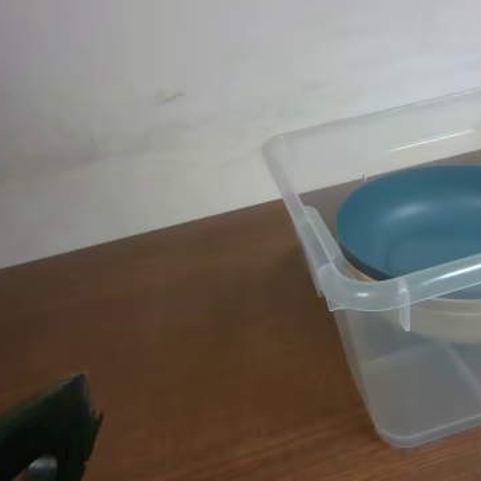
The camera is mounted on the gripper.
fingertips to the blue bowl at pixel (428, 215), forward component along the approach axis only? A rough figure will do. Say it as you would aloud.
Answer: Three hundred sixteen millimetres.
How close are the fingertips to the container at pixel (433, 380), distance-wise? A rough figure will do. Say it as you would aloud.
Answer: One hundred sixty-four millimetres.
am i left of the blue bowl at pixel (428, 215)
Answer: Yes.
